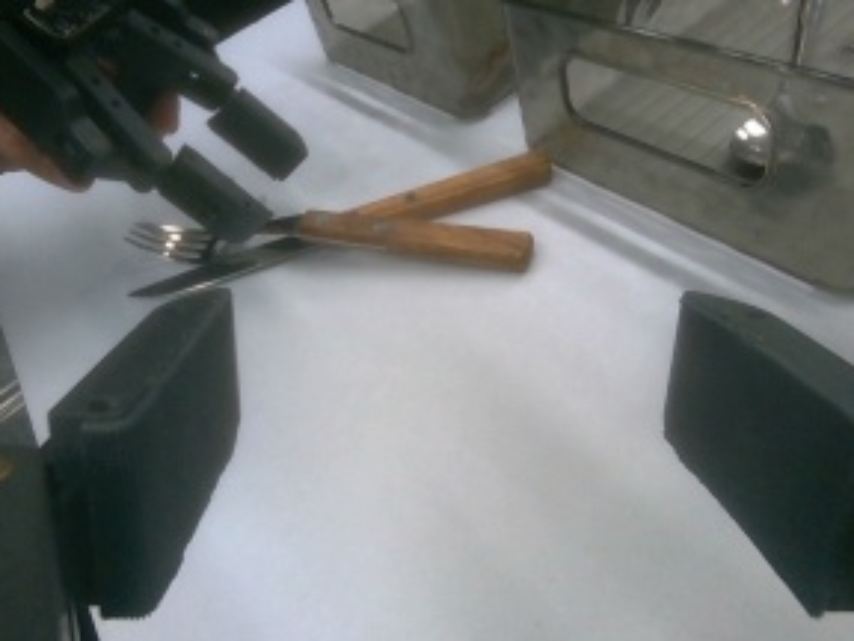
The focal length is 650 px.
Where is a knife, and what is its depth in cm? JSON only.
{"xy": [517, 173], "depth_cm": 27.6}
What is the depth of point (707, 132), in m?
0.268
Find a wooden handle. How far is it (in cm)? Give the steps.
Pixel: (493, 247)
Edge pixels: (299, 224), (528, 253)
Apparent size = √((528 − 299)² + (253 − 224)²) = 231 px
Actual size ≈ 9.7 cm
Depth = focal length × actual size / apparent size = 650 × 9.7 / 231 = 27.3 cm
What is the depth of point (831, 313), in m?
0.203
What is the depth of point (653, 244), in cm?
24.1
